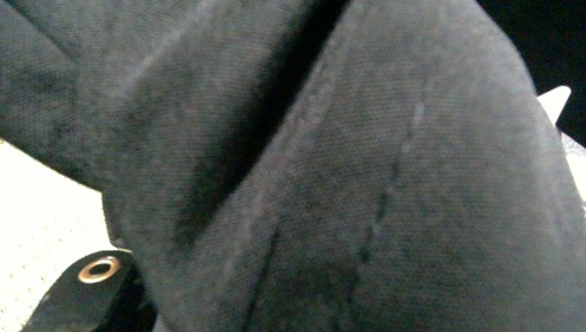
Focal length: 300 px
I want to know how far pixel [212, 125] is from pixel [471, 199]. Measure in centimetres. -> 5
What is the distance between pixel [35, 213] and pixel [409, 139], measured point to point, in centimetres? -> 41
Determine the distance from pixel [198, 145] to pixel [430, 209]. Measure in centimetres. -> 5
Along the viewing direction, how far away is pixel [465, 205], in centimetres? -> 6
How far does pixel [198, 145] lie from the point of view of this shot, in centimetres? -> 6
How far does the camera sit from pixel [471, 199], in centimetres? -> 6
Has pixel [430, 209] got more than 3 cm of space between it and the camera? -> yes
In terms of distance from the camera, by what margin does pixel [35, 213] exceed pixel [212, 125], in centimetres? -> 26
